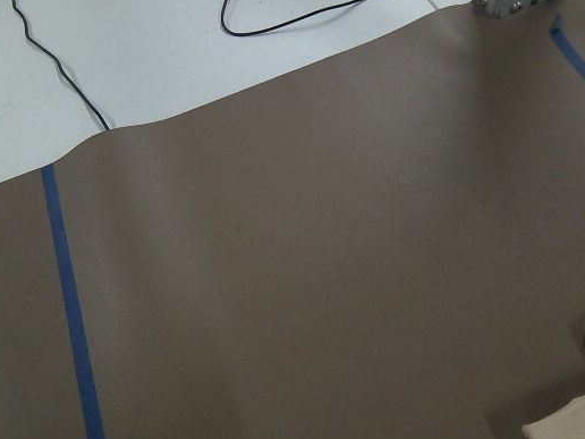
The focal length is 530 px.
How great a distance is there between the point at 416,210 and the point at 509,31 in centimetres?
17.9

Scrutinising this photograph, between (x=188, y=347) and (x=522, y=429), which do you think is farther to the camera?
(x=188, y=347)

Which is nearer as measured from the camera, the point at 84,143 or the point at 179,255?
the point at 179,255

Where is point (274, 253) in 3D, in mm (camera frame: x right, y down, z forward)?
(-12, 22, 346)

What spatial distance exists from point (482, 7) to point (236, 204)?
253 millimetres

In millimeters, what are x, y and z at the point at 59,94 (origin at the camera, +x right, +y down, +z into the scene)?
(-258, -138, 585)

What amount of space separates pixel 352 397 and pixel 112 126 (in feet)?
1.283

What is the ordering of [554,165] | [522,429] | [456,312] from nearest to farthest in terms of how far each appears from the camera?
1. [522,429]
2. [456,312]
3. [554,165]

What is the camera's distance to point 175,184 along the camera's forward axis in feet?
1.256

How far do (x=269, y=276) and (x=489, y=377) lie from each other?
0.142 meters

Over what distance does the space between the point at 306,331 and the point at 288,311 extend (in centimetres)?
1.7

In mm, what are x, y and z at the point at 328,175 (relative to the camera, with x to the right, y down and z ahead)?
(25, -31, 370)

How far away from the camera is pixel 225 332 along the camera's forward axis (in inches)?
12.76

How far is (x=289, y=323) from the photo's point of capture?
322 millimetres

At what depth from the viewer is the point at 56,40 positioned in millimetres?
629

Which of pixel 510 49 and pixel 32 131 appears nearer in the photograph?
pixel 510 49

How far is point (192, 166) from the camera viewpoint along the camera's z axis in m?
0.388

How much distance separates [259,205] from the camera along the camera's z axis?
365 mm

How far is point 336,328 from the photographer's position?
1.040 feet

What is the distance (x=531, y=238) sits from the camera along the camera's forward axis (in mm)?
329

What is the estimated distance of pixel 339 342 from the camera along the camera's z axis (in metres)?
0.313

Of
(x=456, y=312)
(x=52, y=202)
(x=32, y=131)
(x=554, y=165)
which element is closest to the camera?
(x=456, y=312)

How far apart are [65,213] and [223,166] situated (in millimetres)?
120
